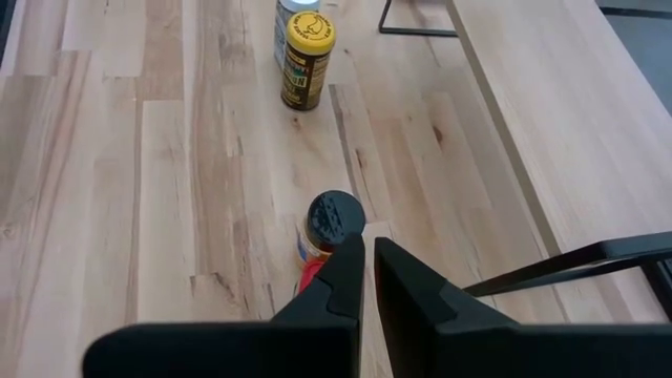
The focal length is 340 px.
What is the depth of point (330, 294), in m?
0.067
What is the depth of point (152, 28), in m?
0.434
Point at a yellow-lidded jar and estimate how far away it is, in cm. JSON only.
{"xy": [311, 33], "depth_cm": 33.4}
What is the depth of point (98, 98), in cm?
38.0
